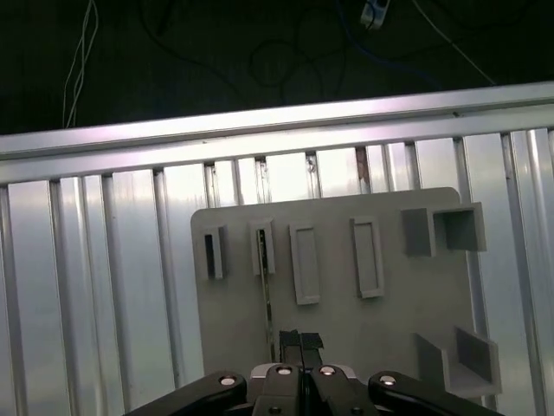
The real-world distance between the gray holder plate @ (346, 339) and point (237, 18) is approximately 114.4 cm.
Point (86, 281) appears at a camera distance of 25.9 cm.
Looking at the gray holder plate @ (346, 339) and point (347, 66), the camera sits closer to the gray holder plate @ (346, 339).
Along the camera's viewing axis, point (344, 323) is 25.7 cm out.
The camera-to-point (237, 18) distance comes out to 111.7 cm.
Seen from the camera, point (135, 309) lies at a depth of 25.9 cm.
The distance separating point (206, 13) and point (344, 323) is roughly 116.6 cm.
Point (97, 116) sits 109.2 cm from the camera.
